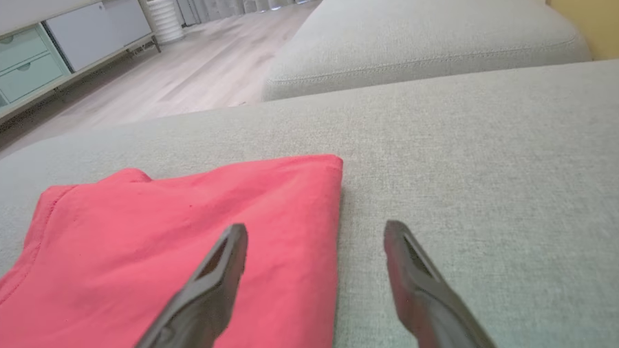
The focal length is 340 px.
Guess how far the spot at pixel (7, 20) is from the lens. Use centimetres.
214.8
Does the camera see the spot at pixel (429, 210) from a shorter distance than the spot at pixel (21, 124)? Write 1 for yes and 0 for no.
1
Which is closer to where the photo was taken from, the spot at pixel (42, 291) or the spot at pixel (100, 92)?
spot at pixel (42, 291)
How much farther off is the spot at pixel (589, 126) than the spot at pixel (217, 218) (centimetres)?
4.4
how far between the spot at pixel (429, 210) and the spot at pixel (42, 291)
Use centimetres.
22.8
